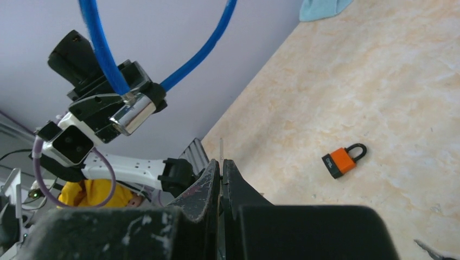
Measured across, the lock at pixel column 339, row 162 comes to 4.0 cm.
